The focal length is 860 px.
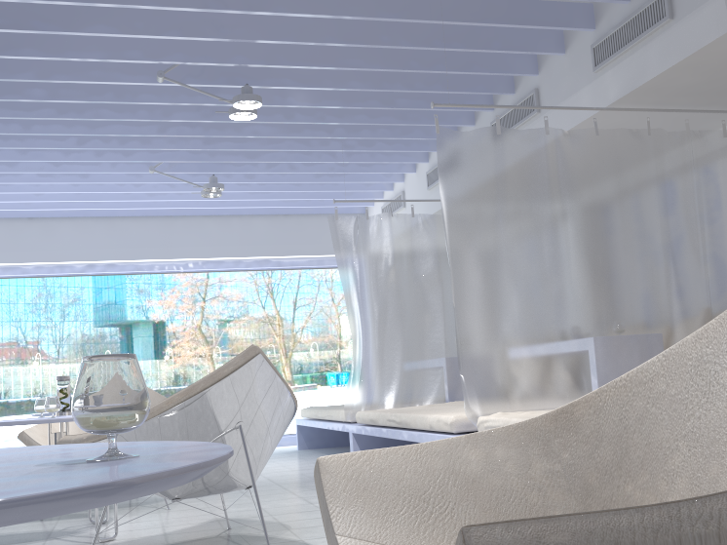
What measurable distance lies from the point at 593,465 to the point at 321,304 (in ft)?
31.9

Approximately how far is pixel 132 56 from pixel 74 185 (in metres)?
3.19

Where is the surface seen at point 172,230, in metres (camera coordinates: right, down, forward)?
(-1.97, -0.43, 8.96)

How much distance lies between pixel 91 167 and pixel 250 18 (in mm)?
2952

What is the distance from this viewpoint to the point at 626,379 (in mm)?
1454

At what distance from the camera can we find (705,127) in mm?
5272

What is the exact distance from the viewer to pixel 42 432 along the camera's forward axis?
15.7 feet

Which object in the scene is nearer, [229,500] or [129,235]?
[229,500]

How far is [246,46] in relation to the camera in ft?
16.4

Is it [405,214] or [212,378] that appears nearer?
[212,378]

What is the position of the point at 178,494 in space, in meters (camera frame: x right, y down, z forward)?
(-0.68, 0.82, 3.16)

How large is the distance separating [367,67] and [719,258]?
229 centimetres

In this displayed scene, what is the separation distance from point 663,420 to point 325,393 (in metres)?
9.72

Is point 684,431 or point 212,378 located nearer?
point 684,431

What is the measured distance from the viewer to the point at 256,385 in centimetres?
318

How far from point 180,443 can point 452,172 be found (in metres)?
3.54

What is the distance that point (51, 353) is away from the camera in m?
10.2

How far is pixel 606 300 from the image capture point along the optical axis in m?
4.49

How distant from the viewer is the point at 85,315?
33.8ft

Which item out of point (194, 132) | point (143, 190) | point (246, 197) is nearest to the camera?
point (194, 132)

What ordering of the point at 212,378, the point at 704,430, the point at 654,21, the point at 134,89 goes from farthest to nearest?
the point at 134,89 → the point at 654,21 → the point at 212,378 → the point at 704,430

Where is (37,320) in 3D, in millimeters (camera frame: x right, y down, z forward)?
(-3827, 562, 10172)

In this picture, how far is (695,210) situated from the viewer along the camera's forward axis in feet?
15.5
